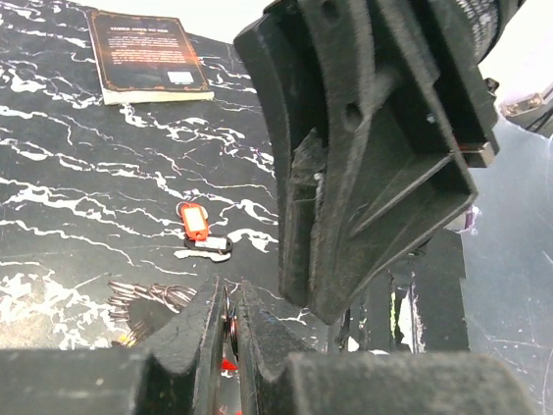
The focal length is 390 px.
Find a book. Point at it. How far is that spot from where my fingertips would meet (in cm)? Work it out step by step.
Where the fingertips would meet: at (227, 286), depth: about 14.9 cm
Book: at (146, 58), depth: about 53.5 cm
Forward = object depth - fingertip depth = 53.5 - 14.9 = 38.6 cm
Right of the fingertips: about -11.8 cm
Down from the fingertips: about -26.9 cm
Total distance = sqrt(forward^2 + right^2 + down^2) = sqrt(38.6^2 + (-11.8)^2 + (-26.9)^2) = 48.5 cm
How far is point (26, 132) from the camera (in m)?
0.43
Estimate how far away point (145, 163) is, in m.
0.43
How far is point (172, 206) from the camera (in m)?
0.40
